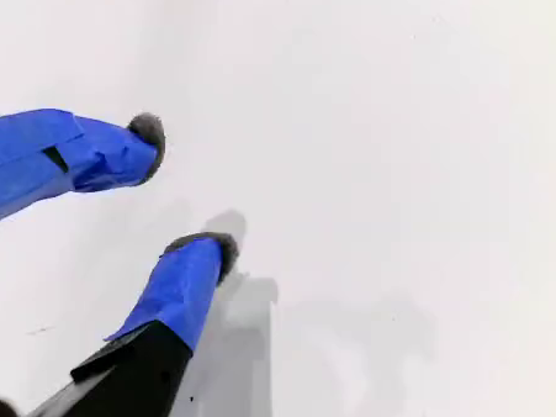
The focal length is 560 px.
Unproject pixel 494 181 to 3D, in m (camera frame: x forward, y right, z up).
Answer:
(0.134, 0.051, 0.006)

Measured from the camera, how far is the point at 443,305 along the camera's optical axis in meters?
0.134

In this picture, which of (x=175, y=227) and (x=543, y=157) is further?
(x=175, y=227)

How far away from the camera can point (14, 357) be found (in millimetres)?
231

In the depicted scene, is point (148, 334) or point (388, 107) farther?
point (388, 107)

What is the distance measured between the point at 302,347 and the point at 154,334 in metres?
0.062

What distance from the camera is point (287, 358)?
155 mm

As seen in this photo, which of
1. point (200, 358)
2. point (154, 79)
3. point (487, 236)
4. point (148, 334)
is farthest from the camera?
point (154, 79)

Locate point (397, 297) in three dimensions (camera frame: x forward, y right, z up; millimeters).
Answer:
(141, 30, -22)

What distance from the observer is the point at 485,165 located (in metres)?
0.136

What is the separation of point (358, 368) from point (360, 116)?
70 mm

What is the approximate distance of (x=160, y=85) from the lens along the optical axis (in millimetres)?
223

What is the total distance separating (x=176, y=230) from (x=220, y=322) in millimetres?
39

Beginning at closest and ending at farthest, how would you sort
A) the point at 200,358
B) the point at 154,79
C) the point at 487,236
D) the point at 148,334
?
the point at 148,334 → the point at 487,236 → the point at 200,358 → the point at 154,79

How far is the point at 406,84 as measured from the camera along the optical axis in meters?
0.156

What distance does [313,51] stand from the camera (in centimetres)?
17.9

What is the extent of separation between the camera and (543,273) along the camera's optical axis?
0.403 feet

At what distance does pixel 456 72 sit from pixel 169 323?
98mm

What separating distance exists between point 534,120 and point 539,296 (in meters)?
0.041

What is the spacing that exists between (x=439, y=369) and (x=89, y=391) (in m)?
0.081

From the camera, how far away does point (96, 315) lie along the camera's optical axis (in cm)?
20.8

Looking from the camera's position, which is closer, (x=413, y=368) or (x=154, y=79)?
(x=413, y=368)

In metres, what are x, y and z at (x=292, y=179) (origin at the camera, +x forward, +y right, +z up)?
(0.171, 0.005, 0.009)
